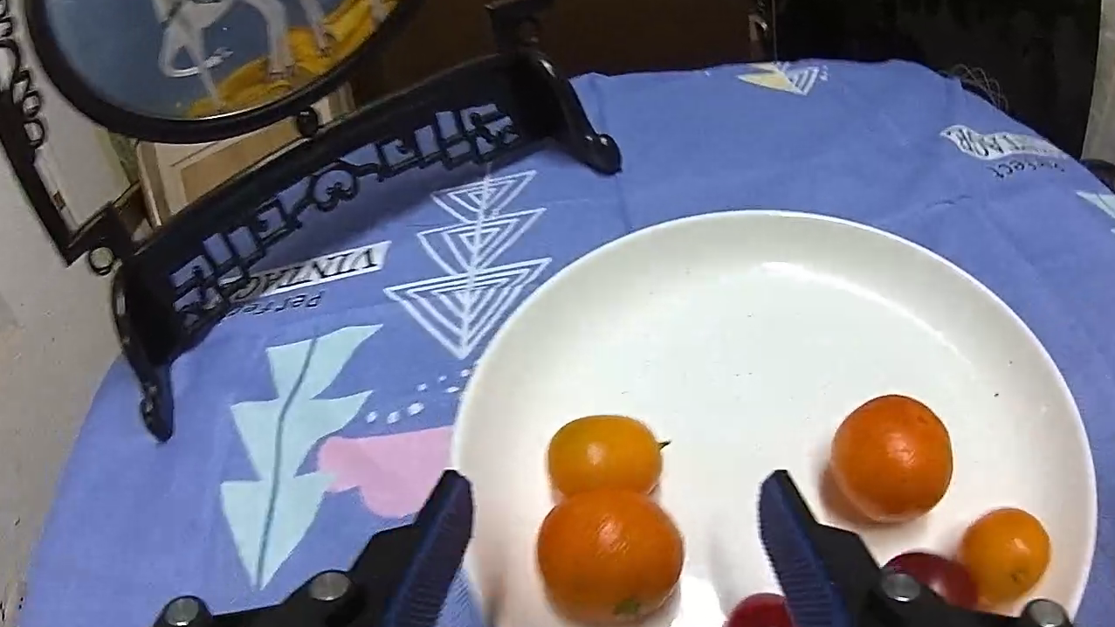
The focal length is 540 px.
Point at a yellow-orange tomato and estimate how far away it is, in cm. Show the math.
Pixel: (605, 456)
Edge pixels: (547, 459), (660, 453)
Span in pixels = sqrt((660 - 547)^2 + (459 - 453)^2) = 113 px
True span ≈ 3.9 cm
Distance = focal length * true span / span in pixels = 540 * 3.9 / 113 = 18.6 cm
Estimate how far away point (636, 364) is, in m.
0.24
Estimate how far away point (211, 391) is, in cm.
27.6
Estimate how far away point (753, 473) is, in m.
0.20
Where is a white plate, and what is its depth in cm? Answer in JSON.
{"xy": [753, 313], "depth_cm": 25.4}
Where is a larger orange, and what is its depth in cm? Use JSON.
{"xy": [611, 556], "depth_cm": 14.3}
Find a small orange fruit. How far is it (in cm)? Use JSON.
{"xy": [1007, 554], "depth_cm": 12.9}
